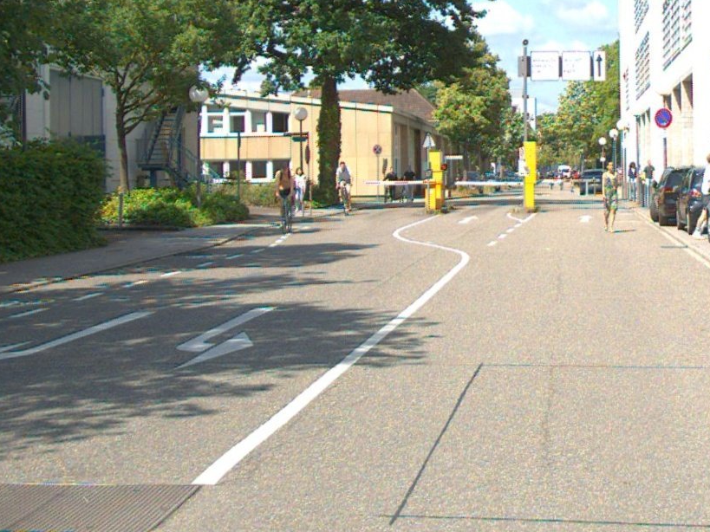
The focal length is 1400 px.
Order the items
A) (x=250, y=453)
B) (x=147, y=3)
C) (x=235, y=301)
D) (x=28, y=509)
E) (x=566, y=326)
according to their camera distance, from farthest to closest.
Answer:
(x=147, y=3)
(x=235, y=301)
(x=566, y=326)
(x=250, y=453)
(x=28, y=509)

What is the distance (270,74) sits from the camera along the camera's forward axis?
55.4 m

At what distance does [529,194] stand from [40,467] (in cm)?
4238

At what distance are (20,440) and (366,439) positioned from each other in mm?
2050

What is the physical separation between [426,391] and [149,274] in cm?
1444

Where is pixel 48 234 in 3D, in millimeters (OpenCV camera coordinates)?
(-5789, -601, 27692)

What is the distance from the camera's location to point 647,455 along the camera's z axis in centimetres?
777

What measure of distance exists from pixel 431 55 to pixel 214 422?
175 ft

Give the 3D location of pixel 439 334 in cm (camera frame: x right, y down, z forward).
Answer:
(81, 63, 1347)

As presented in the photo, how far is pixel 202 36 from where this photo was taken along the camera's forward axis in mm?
40813

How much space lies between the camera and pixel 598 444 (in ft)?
26.4

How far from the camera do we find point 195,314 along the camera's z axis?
54.3 feet

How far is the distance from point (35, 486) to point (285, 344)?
18.9ft

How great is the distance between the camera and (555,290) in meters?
18.1

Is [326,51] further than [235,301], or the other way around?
[326,51]

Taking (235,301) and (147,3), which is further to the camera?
(147,3)

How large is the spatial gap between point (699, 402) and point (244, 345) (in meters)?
5.04

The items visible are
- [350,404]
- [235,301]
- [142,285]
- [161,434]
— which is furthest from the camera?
[142,285]

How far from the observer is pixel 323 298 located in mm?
17725

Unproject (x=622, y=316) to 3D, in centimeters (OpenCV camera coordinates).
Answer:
(285, 53, 1485)

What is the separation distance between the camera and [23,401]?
10456 mm

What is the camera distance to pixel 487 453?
7.82m

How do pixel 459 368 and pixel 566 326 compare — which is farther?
pixel 566 326
